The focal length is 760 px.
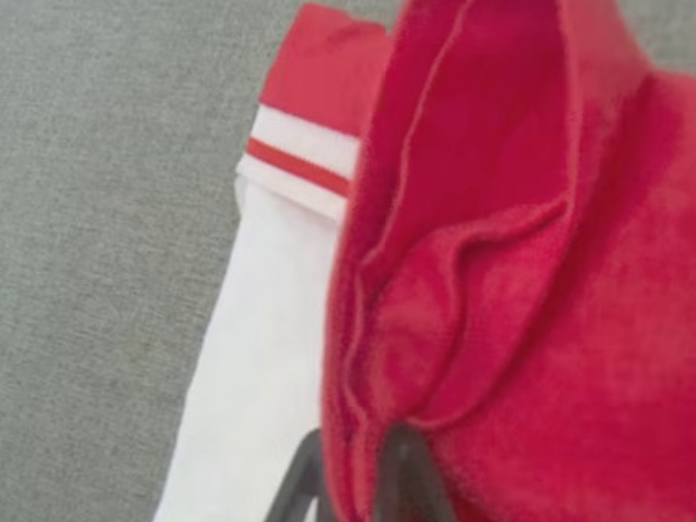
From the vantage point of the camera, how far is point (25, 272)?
0.226 metres

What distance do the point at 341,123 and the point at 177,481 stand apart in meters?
0.079

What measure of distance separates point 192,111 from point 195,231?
3.9 cm

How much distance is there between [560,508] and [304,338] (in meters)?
0.062

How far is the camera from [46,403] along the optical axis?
0.658 feet

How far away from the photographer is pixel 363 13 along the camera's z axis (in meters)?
0.208

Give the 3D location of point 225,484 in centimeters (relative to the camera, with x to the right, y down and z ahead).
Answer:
(-2.5, 4.4, 14.7)

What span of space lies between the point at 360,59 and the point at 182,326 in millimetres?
76

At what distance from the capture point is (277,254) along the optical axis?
0.520ft

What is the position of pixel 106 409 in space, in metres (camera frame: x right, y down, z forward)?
(-0.061, 0.037, 0.190)

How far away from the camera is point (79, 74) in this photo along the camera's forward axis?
10.08 inches

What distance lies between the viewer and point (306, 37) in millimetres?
169

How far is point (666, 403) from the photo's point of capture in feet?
0.355

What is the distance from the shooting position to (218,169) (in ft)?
0.678

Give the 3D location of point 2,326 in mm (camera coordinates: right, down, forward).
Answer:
(-99, 19, 222)

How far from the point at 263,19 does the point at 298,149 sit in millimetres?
80

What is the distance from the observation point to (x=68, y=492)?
0.185 meters

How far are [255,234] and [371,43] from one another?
4.4 centimetres
